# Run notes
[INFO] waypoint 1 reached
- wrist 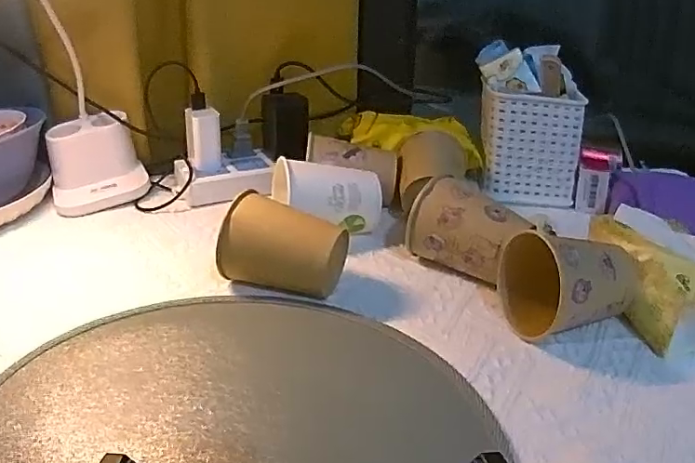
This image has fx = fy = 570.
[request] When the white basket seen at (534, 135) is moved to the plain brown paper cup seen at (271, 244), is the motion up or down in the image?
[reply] down
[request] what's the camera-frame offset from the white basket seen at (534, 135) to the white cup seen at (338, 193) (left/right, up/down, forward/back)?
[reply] left: 200 millimeters, down: 78 millimeters and back: 54 millimeters
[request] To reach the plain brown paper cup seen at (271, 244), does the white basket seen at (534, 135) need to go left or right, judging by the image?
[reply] left
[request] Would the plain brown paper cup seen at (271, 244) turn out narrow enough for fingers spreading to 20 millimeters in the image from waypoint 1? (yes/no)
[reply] no
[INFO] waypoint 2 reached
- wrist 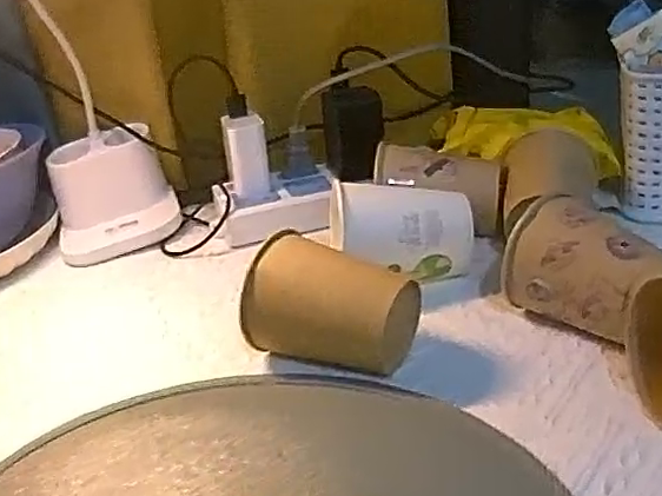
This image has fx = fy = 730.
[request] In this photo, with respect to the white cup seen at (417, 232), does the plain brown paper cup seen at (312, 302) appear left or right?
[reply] left
